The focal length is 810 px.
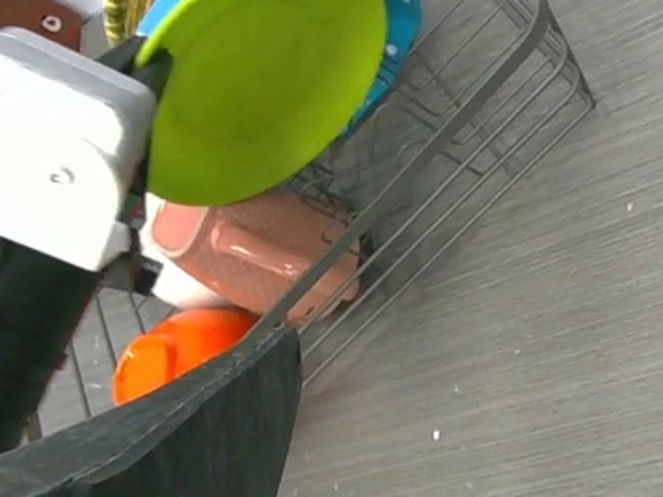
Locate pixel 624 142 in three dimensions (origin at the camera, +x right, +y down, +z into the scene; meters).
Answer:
(0.165, -0.061, 0.435)

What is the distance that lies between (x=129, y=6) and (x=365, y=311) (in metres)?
0.23

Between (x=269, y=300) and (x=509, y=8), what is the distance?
245 mm

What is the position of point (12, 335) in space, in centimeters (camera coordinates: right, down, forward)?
(-9.7, 2.8, 28.1)

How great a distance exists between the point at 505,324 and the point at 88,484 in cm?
39.0

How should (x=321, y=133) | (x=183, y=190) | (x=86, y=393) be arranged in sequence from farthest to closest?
(x=86, y=393)
(x=321, y=133)
(x=183, y=190)

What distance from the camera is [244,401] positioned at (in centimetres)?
12.8

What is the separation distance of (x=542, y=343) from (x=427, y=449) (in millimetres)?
95

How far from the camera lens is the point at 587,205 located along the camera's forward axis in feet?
1.45

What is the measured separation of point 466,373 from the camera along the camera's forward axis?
0.47m

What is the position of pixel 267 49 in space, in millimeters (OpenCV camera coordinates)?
(-29, -96, 406)

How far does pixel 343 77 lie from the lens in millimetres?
434

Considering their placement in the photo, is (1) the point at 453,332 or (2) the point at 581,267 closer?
(2) the point at 581,267

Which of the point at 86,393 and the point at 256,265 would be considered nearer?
the point at 256,265

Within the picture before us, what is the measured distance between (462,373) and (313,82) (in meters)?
0.18

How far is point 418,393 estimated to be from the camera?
487 millimetres

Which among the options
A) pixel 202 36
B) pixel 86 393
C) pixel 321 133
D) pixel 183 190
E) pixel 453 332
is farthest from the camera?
pixel 86 393

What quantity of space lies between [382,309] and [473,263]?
72 mm

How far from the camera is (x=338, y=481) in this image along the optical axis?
20.08 inches

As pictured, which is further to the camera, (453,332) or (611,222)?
(453,332)

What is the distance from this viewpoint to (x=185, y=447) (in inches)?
4.19

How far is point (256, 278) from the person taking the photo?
0.47 m

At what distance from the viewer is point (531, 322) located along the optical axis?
1.460 ft
